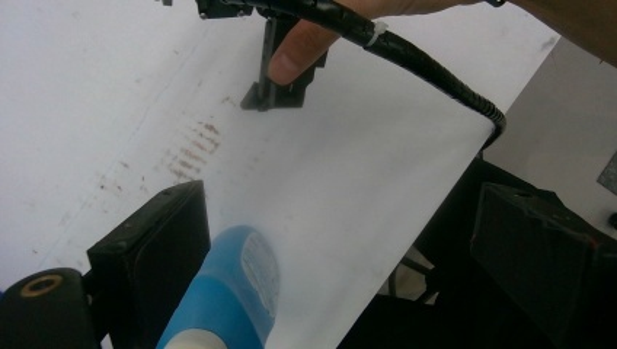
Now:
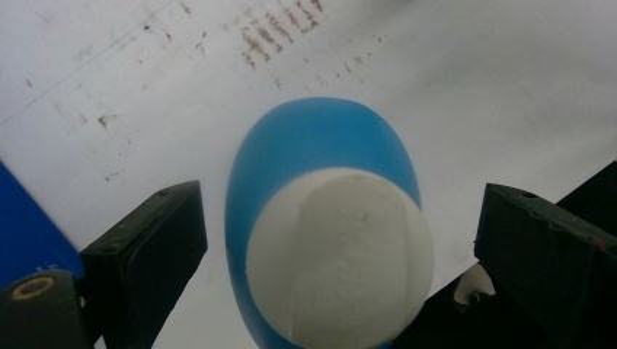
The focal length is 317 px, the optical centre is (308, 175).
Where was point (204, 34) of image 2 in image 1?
[143, 178]
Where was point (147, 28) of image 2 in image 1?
[102, 187]
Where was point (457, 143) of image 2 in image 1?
[346, 193]
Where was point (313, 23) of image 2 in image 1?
[216, 145]
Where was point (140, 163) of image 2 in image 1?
hidden
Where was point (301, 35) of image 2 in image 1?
[210, 155]
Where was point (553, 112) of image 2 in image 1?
[409, 148]
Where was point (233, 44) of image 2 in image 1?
[165, 178]
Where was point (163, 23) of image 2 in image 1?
[112, 180]
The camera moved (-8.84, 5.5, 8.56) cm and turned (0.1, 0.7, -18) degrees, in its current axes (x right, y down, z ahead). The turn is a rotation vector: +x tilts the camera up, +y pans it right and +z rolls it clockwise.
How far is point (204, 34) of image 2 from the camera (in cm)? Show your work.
Match in image 1: (143, 178)
Lens distortion: small
Corrected for the turn = (143, 178) rotated by (-0.1, -0.7, 18) degrees = (145, 127)
Parallax in y = 127 - 34 = 93 px
Pixels from centre = 127 - 175 = -48 px
Depth = (focal length * move down - pixels from centre * move ahead) / parallax = (317 * 5.5 - (-48) * 8.56) / 93 = (1743.5 - (-410.88)) / 93 = 2154.38 / 93 = 23.2 cm
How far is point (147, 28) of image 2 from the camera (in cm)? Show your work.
Match in image 1: (102, 187)
Lens distortion: small
Corrected for the turn = (102, 187) rotated by (-0.1, -0.7, 18) degrees = (103, 122)
Parallax in y = 122 - 28 = 94 px
Pixels from centre = 122 - 175 = -53 px
Depth = (focal length * move down - pixels from centre * move ahead) / parallax = (317 * 5.5 - (-53) * 8.56) / 94 = (1743.5 - (-453.68)) / 94 = 2197.18 / 94 = 23.4 cm
